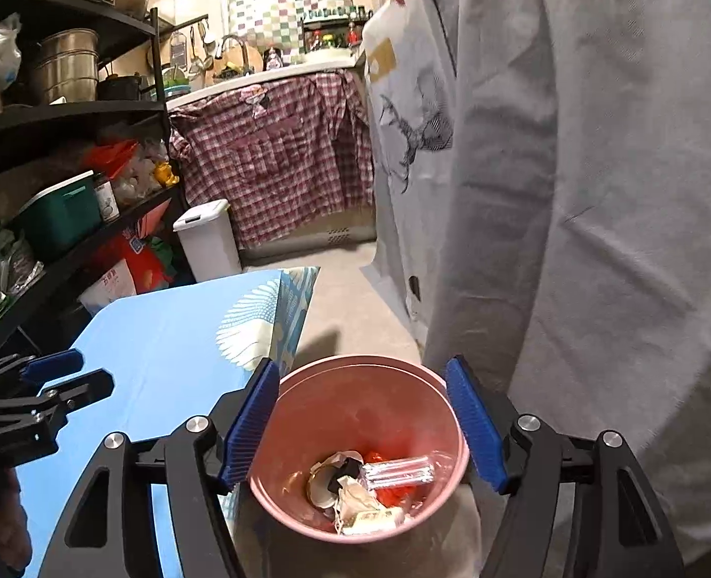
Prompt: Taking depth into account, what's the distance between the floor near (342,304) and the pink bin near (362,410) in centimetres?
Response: 61.9 cm

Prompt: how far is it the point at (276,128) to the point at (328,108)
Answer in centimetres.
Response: 22.5 cm

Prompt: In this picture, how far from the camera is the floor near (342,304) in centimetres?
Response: 104.3 cm

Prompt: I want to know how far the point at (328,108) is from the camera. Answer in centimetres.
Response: 103.7 cm

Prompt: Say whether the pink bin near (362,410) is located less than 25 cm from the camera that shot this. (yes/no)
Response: No

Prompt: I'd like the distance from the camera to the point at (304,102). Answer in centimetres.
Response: 105.1 cm

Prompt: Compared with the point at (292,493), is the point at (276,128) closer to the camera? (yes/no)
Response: No

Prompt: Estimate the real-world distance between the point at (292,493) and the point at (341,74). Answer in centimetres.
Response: 128.9 cm

